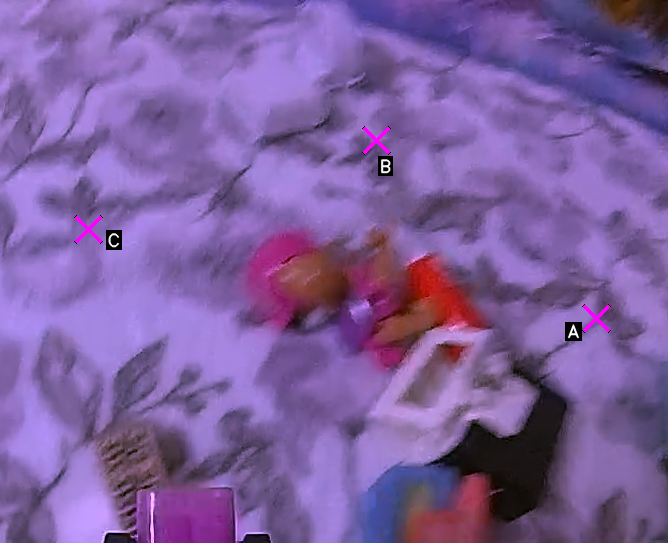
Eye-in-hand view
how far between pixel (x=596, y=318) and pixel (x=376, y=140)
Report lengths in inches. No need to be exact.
It comes to 6 in.

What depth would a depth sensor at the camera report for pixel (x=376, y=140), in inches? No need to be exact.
That's 14 in.

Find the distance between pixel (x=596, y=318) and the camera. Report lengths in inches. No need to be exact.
I'd estimate 12 in.

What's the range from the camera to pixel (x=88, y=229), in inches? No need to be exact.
That's 11 in.

